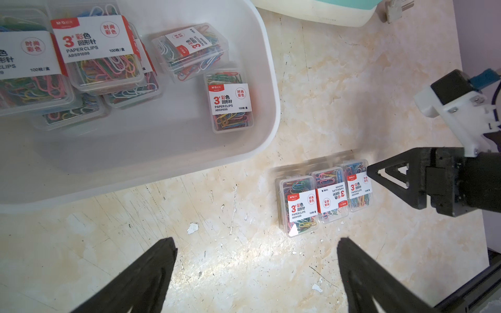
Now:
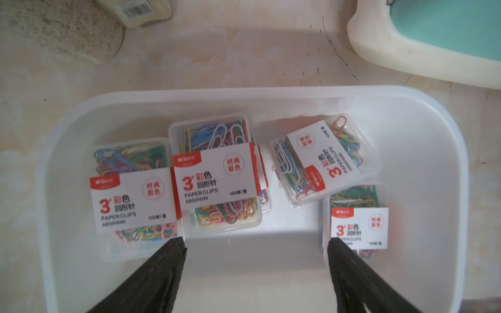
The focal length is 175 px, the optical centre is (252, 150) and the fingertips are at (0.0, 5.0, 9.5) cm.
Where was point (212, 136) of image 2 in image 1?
[89, 14]
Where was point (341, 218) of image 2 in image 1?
[216, 92]
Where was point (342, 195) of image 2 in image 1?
[215, 78]
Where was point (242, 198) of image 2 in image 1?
[121, 55]
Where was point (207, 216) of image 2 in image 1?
[93, 77]
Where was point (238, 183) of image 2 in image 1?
[115, 43]
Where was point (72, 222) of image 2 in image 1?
out of view
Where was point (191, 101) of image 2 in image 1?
out of view
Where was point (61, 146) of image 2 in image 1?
out of view
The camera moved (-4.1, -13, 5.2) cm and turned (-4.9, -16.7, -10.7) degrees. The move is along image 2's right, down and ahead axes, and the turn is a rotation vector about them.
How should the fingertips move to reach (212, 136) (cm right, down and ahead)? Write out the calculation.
Match in image 1: (89, 14)
Lens distortion: small
Corrected for the turn = (89, 14) rotated by (4.9, 16.7, 10.7) degrees = (182, -5)
Disparity in y = -5 − 136 = -141 px
Pixels from centre = -5 − 150 = -155 px
Depth = (focal length × move down − pixels from centre × move ahead) / disparity = (175 × (-13) − (-155) × 5.2) / (-141) = (-2275 − (-806)) / (-141) = -1469 / (-141) = 10.4 cm
Right of the camera = (x − centre x) × depth / focal length = (212 − 252) × 10.4 / 175 = -2.4 cm
Down from the camera = (y − centre y) × depth / focal length = (136 − 150) × 10.4 / 175 = -0.8 cm
Offset = (right, down, depth) − fingertips = (-2.4, -0.8, 10.4) − (0.0, 5.0, 9.5) = (-2.4, -5.8, 0.9) cm
Is that point where the fingertips would close? no
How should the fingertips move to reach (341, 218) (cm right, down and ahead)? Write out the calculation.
Match in image 1: (216, 92)
Lens distortion: small
Corrected for the turn = (216, 92) rotated by (4.9, 16.7, 10.7) degrees = (280, 74)
Disparity in y = 74 − 218 = -144 px
Pixels from centre = 74 − 150 = -76 px
Depth = (focal length × move down − pixels from centre × move ahead) / disparity = (175 × (-13) − (-76) × 5.2) / (-144) = (-2275 − (-395.2)) / (-144) = -1879.8 / (-144) = 13.1 cm
Right of the camera ≈ 6.7 cm
Down from the camera ≈ 4.8 cm
Offset = (right, down, depth) − fingertips = (6.7, 4.8, 13.1) − (0.0, 5.0, 9.5) = (6.7, -0.2, 3.6) cm
Is that point where the fingertips would close? no
